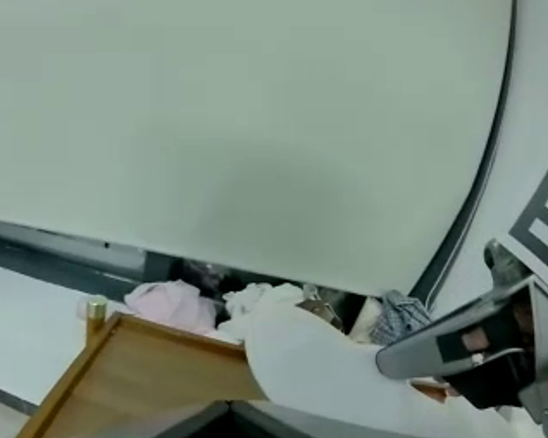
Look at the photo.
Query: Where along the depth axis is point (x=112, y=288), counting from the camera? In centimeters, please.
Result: 72.8 centimeters.
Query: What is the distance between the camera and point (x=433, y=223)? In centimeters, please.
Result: 82.1 centimeters.
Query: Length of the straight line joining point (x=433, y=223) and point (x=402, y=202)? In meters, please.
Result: 0.155 meters.
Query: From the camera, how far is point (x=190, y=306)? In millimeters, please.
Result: 651 millimeters.
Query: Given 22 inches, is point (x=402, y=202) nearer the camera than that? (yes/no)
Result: No.
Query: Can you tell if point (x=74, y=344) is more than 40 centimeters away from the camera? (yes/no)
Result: Yes.
